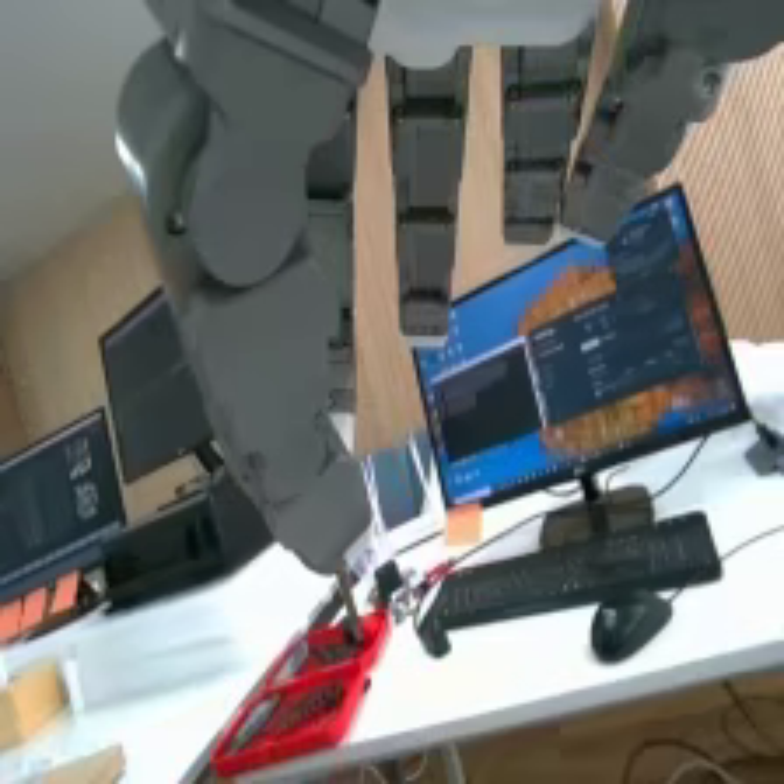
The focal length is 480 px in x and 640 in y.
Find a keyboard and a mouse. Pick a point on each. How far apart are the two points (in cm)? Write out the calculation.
Keyboard: at (677, 551), depth: about 66.8 cm
Mouse: at (624, 624), depth: about 55.4 cm
Gap across the image: about 13.3 cm
Depth gap = 66.8 - 55.4 = 11.4 cm
Distance = sqrt(gap across the image^2 + depth gap^2) = sqrt(13.3^2 + 11.4^2) = 17.5 cm
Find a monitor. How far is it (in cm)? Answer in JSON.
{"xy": [61, 498], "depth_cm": 134.5}
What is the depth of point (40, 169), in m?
3.368
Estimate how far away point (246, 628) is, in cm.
98.1
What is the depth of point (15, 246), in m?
3.713
